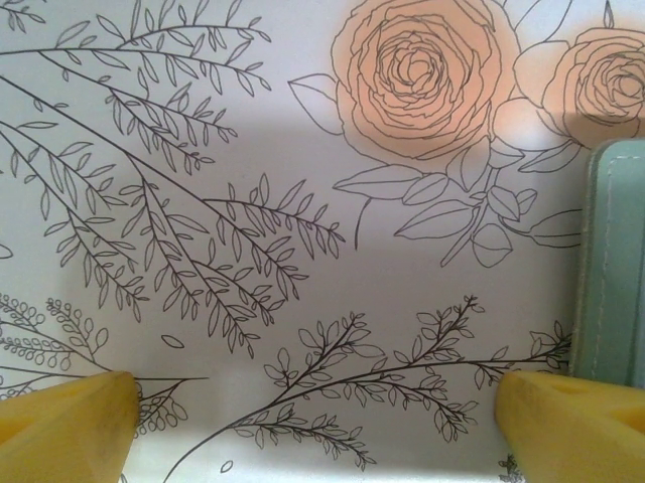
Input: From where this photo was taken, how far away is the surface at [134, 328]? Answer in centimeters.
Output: About 9.3 centimeters
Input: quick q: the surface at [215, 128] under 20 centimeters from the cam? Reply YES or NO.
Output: YES
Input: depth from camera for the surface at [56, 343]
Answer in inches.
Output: About 3.7 inches
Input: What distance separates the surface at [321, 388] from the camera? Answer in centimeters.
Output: About 9.3 centimeters
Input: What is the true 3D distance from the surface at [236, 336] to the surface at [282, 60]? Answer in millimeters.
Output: About 64 millimeters
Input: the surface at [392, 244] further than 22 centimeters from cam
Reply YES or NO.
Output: NO
